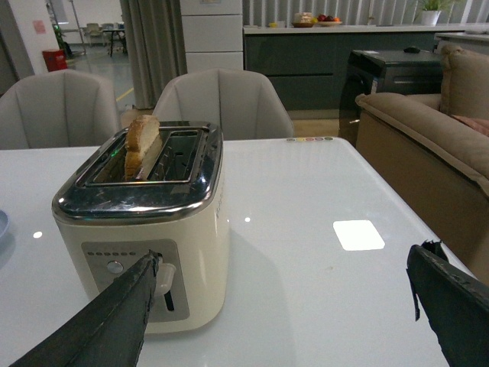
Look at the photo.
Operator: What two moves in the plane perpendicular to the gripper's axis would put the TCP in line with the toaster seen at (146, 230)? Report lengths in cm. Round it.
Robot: left: 9 centimetres and down: 9 centimetres
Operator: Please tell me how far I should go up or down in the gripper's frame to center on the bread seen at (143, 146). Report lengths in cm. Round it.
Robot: down: 6 centimetres
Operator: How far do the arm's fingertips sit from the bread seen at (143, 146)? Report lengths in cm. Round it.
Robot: ~28 centimetres
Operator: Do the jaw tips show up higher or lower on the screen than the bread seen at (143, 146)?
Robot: lower
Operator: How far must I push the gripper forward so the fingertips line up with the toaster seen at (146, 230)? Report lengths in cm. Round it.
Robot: ~12 centimetres
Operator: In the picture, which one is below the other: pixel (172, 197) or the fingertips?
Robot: the fingertips
